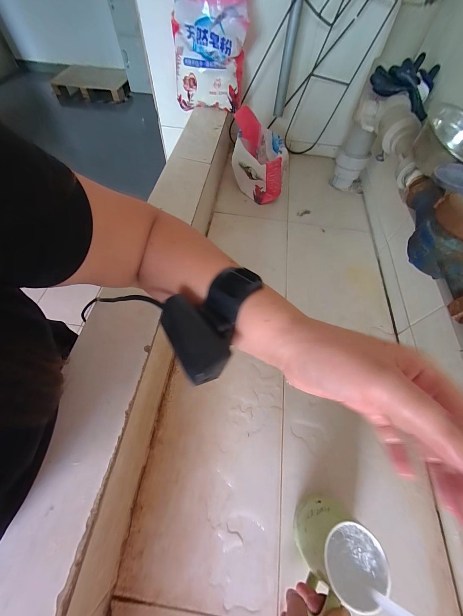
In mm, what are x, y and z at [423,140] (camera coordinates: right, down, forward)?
(300, -263, 361)

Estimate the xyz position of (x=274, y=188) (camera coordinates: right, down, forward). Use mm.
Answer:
(131, -368, 708)

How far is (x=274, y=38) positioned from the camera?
626mm

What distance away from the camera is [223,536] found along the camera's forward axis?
34.6 centimetres

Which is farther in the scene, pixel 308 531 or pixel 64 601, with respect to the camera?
pixel 308 531

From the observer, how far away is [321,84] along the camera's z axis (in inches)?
29.02

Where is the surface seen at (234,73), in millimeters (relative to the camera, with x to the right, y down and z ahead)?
(7, -674, 662)

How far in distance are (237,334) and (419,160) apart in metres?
0.452

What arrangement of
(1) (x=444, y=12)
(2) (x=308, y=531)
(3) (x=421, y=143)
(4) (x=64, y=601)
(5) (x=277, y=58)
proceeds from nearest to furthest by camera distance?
(4) (x=64, y=601) → (2) (x=308, y=531) → (3) (x=421, y=143) → (1) (x=444, y=12) → (5) (x=277, y=58)

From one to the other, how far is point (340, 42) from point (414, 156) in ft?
1.858

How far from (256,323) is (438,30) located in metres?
0.813

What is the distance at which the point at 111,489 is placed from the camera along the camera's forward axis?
0.280 metres

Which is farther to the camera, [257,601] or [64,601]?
[257,601]

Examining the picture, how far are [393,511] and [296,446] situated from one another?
0.563 feet

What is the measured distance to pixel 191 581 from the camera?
32.4cm

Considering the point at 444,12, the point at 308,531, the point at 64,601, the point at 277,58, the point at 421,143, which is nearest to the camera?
the point at 64,601

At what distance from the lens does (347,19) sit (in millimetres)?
609

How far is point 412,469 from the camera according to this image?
0.528 ft

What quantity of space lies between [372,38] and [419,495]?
1.098 meters

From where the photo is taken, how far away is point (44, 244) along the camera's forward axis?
20.5 centimetres

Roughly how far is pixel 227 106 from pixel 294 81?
225 millimetres

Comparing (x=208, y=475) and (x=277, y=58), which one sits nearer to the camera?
(x=208, y=475)

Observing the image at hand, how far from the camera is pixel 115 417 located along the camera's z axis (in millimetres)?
291
